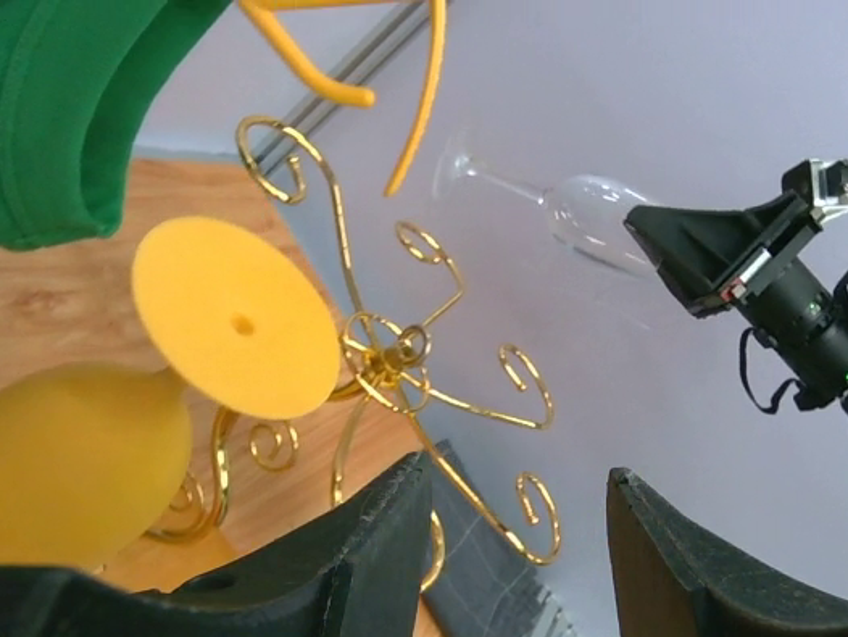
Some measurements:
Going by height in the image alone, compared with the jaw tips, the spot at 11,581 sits lower.
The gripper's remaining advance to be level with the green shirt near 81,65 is 11.9 cm.
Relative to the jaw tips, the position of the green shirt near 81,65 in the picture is higher.
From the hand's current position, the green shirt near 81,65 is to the left.
